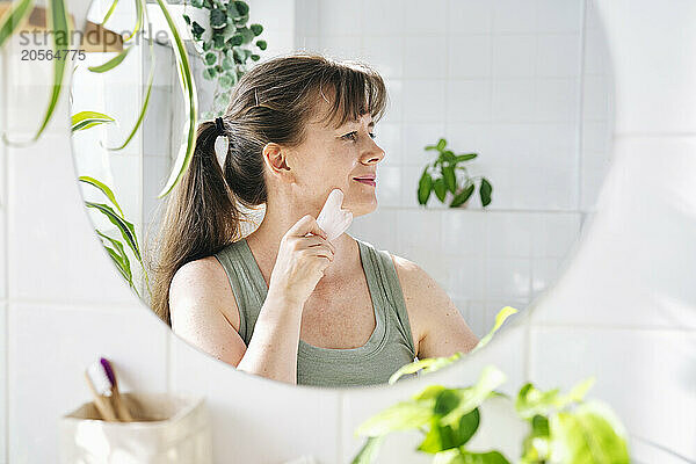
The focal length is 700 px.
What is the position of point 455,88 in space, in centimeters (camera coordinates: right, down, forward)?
(13, -17, 83)

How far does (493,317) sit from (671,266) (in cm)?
22

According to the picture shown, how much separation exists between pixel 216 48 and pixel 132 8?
5.0 inches

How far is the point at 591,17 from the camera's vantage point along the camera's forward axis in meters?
0.82

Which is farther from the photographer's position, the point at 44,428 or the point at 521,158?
the point at 44,428

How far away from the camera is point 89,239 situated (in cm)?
95

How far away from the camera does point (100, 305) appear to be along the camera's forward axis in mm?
952

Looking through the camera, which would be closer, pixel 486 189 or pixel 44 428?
pixel 486 189

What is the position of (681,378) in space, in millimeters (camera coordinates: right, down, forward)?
(404, 178, 844)

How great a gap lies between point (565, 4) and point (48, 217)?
2.39ft

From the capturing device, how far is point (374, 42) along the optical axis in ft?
2.74

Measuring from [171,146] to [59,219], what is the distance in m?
0.21

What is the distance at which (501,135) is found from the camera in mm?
825

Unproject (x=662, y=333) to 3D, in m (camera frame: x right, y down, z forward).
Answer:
(0.38, 0.12, 0.85)

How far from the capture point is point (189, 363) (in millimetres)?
929

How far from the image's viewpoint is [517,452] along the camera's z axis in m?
0.88

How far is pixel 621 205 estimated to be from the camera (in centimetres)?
84

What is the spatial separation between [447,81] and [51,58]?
525 mm

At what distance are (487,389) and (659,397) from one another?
0.26 meters

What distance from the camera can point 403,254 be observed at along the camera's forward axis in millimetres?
841
